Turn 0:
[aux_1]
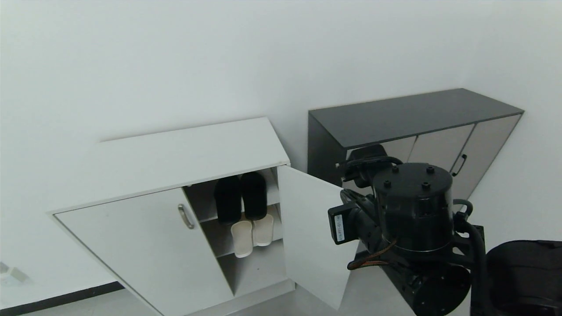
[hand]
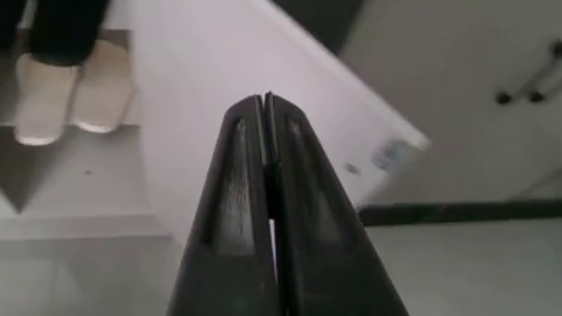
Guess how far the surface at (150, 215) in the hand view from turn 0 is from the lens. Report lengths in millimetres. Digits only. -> 940
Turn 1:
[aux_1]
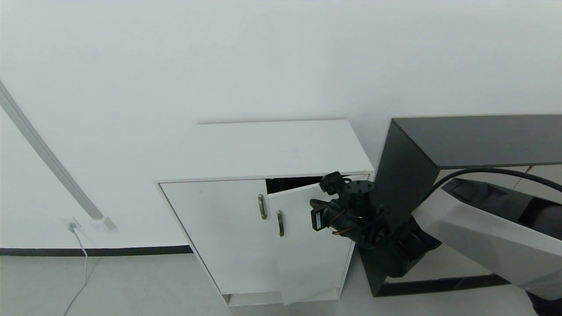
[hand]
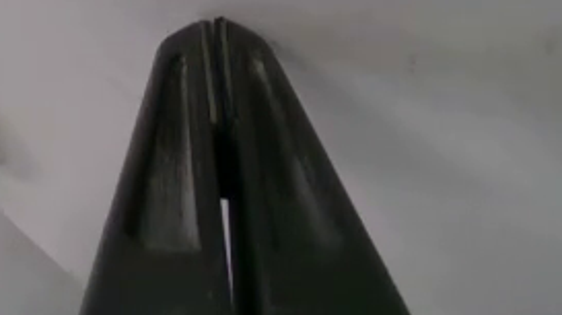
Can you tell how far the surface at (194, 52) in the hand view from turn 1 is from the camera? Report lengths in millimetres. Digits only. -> 148
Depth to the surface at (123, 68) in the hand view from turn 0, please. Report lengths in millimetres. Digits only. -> 678
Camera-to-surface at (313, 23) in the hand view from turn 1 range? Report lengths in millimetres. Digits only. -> 153
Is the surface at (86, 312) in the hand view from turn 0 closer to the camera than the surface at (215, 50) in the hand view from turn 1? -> nope
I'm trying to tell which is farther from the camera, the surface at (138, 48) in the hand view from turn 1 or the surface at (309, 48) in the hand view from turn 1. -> surface at (138, 48) in the hand view from turn 1
